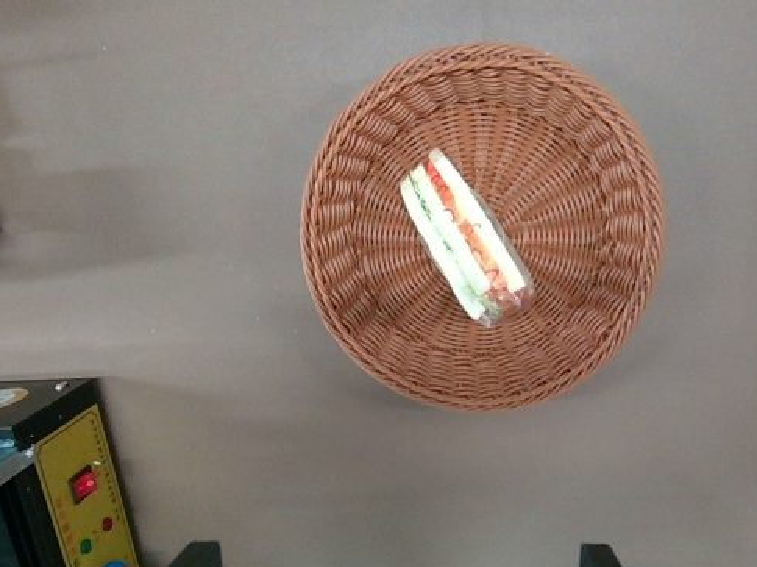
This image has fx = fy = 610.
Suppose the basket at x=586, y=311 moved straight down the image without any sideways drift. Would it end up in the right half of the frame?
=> Yes.
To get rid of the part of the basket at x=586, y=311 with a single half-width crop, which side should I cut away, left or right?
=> Right.
